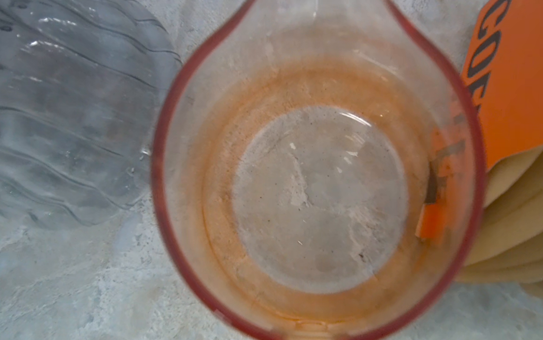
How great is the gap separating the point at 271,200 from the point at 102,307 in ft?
0.318

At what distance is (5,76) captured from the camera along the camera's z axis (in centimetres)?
9.5

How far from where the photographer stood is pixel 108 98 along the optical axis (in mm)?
128

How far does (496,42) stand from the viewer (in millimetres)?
120

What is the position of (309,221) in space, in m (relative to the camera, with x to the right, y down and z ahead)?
(0.019, 0.024, 0.152)

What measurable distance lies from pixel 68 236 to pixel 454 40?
0.722ft

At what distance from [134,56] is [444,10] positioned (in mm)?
152

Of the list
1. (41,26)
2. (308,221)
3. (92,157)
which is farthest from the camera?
(308,221)

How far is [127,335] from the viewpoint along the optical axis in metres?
0.160

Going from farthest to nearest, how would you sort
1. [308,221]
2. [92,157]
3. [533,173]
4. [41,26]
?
[308,221], [92,157], [41,26], [533,173]

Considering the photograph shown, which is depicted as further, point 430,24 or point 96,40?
point 430,24

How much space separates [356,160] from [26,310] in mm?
180

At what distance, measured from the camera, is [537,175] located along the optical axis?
83 millimetres

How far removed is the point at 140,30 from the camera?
0.483 feet

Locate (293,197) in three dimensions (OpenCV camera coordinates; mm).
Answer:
(11, 13, 155)

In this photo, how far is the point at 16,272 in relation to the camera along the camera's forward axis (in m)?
0.175

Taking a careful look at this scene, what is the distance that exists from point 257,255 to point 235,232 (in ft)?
0.050

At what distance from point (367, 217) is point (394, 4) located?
0.350 ft

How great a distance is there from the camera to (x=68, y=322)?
0.546ft

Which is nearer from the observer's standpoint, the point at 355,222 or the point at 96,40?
the point at 96,40

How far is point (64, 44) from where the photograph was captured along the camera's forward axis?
0.114 metres

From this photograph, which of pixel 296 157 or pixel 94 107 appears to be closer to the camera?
pixel 94 107

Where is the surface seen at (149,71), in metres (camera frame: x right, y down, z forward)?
(-0.051, -0.039, 0.144)
